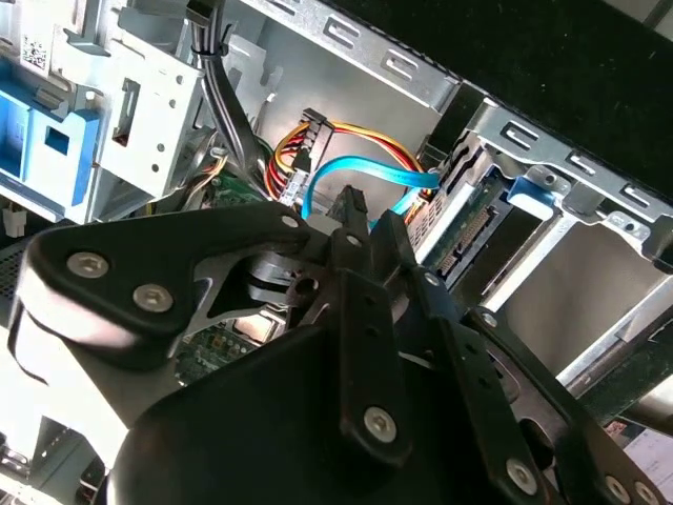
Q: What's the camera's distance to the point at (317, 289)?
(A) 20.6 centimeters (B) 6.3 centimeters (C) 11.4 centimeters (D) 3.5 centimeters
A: C
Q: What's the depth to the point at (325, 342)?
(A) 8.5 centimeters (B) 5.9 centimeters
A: A
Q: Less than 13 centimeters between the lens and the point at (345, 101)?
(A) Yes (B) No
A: B
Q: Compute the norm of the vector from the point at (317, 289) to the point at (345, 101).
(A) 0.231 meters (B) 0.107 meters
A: A
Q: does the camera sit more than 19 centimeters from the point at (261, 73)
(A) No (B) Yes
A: B
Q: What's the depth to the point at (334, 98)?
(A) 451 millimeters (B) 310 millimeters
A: B
